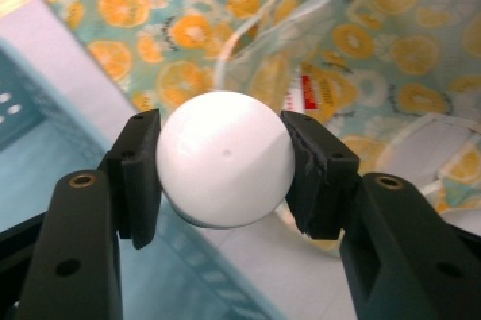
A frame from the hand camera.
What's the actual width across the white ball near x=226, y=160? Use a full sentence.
To grasp the white ball near x=226, y=160, the gripper must open about 0.044 meters.
